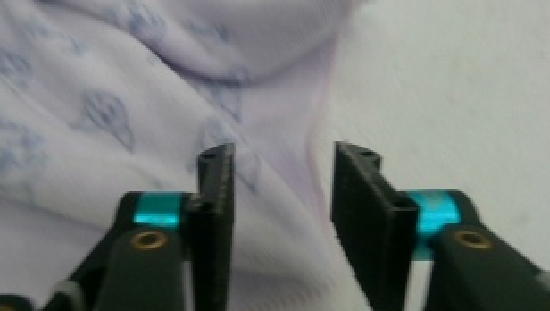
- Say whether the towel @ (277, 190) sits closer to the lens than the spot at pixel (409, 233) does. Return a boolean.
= False
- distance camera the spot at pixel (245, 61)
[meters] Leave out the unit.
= 0.162
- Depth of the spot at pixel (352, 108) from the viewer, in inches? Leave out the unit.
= 7.3
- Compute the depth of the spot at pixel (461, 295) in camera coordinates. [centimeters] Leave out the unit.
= 6.3
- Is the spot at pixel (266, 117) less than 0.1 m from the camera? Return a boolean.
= False
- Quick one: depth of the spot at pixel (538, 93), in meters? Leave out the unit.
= 0.208
